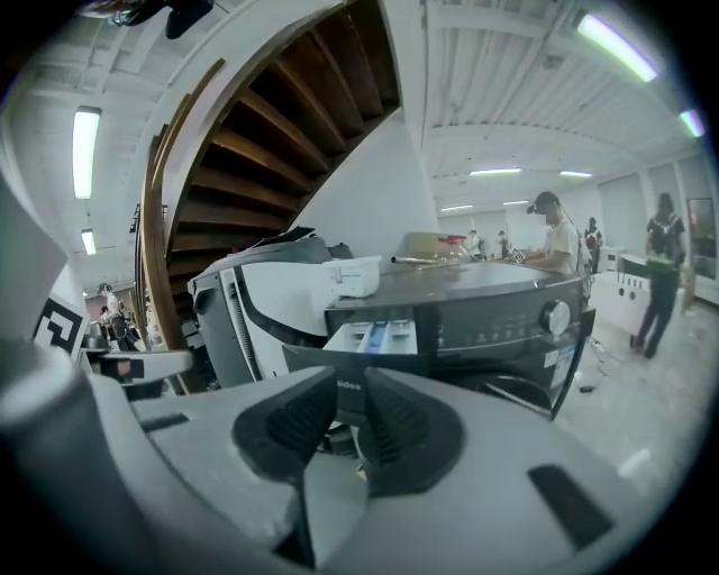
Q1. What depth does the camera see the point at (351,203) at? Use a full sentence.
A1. The range from the camera to the point at (351,203) is 164.9 cm.

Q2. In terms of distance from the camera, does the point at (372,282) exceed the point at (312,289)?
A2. No.

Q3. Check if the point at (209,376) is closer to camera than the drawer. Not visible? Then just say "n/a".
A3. No.

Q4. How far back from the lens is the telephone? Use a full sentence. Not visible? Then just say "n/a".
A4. n/a

